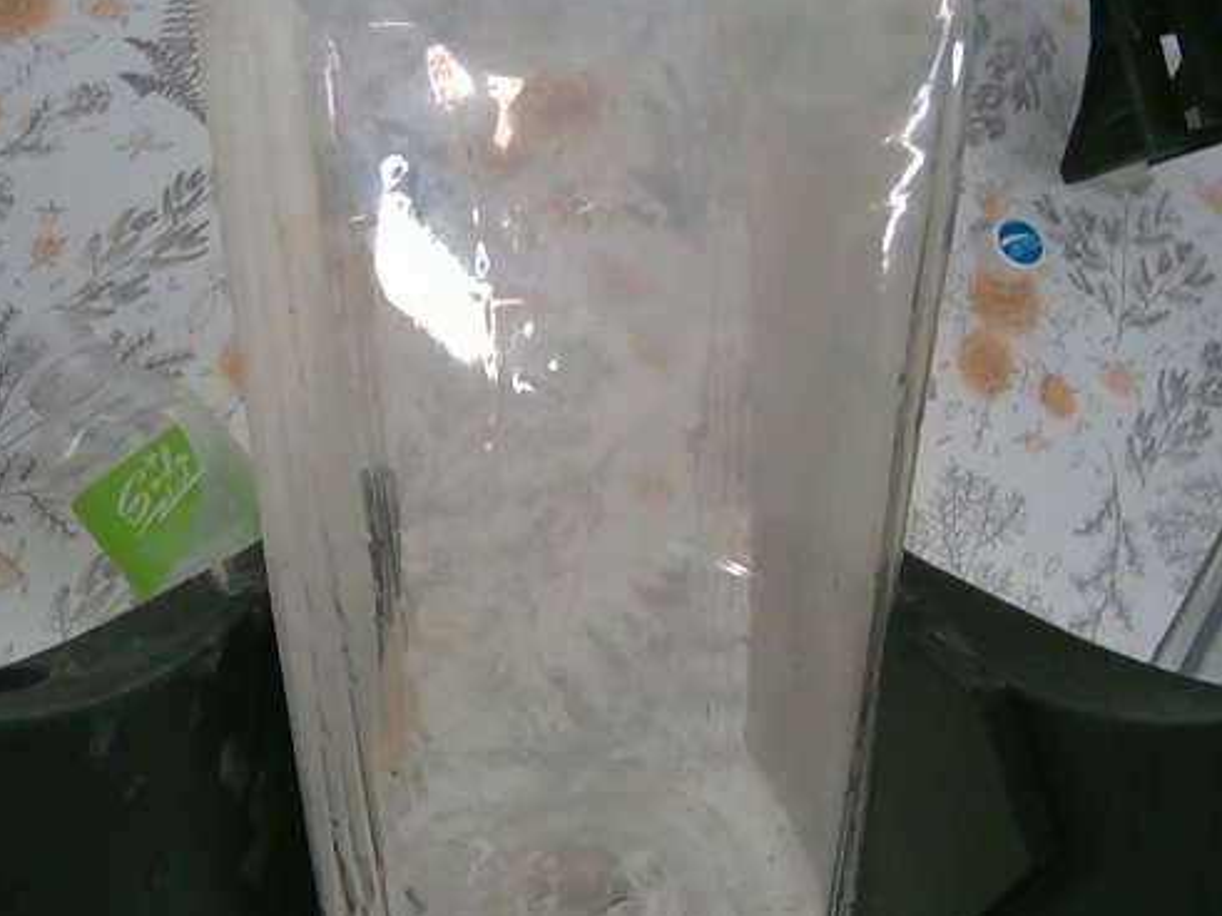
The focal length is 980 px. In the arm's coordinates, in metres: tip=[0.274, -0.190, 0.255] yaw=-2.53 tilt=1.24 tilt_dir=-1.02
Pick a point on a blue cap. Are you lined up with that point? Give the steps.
Blue cap: pixel (1016, 240)
Going straight down, the gripper lands at: (480, 647)
Offset right in the image ≈ 0.252 m
Offset up in the image ≈ 0.198 m
Image right, in the arm's axes = (cos(yaw), sin(yaw)) = (cos(-2.53), sin(-2.53)) = (-0.819, -0.574)
Image up, in the arm's axes = (-sin(yaw), cos(yaw)) = (0.574, -0.819)
Move = offset right × image right + offset up × image up = 0.252 × (-0.819, -0.574) + 0.198 × (0.574, -0.819) = (-0.093, -0.307) m
Goal = tip + move = (0.274, -0.190) + (-0.093, -0.307) = (0.181, -0.497) m
Length of the move = √((-0.093)² + (-0.307)²) = 0.321 m
Lined up (within 0.02 m)? 0.321 ≥ 0.02, so no
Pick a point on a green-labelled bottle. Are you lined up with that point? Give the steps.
Green-labelled bottle: pixel (140, 494)
Going straight down, the gripper lands at: (480, 647)
Offset right in the image ≈ -0.117 m
Offset up in the image ≈ 0.039 m
Image right, in the arm's axes = (cos(yaw), sin(yaw)) = (cos(-2.53), sin(-2.53)) = (-0.819, -0.574)
Image up, in the arm's axes = (-sin(yaw), cos(yaw)) = (0.574, -0.819)
Move = offset right × image right + offset up × image up = -0.117 × (-0.819, -0.574) + 0.039 × (0.574, -0.819) = (0.118, 0.035) m
Goal = tip + move = (0.274, -0.190) + (0.118, 0.035) = (0.392, -0.155) m
Length of the move = √(0.118² + 0.035²) = 0.123 m
Lined up (within 0.02 m)? 0.123 ≥ 0.02, so no
